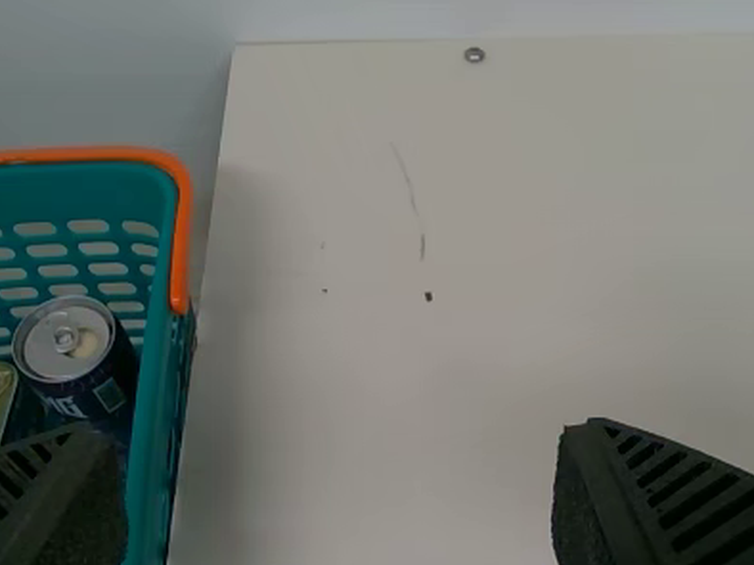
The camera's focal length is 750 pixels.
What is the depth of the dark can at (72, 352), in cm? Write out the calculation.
Real size ≈ 7.1 cm
Edge pixels: (44, 303), (110, 418)
Size in pixels = √((110 - 44)² + (418 - 303)²) = 133 px
Distance from the camera = focal length × real size / size in pixels = 750 × 7.1 / 133 = 40.0 cm
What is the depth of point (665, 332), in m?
0.41
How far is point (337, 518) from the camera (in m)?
0.36
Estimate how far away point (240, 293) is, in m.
0.42
